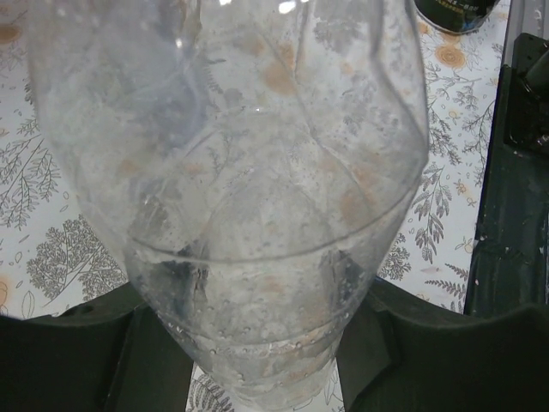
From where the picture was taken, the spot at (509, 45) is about 17.4 inches away.
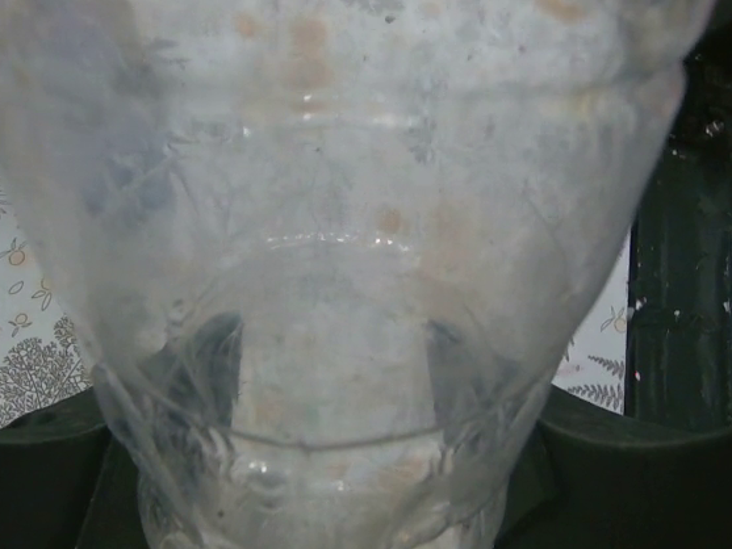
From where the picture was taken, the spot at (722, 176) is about 14.5 inches away.
